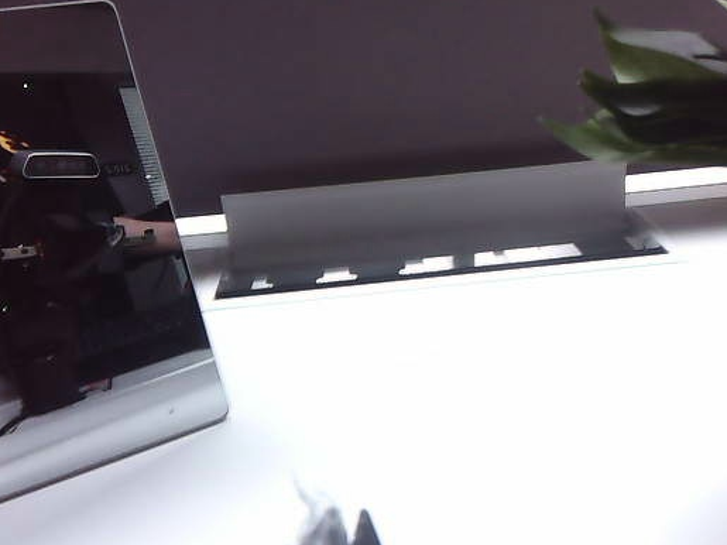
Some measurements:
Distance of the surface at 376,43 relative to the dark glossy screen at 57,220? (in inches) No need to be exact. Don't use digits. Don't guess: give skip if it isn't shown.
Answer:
thirteen inches
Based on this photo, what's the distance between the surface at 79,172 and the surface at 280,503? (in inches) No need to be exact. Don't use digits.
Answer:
eight inches
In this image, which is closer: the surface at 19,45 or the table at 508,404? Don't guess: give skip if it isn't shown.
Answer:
the surface at 19,45
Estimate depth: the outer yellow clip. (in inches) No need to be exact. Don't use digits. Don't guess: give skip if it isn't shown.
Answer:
skip
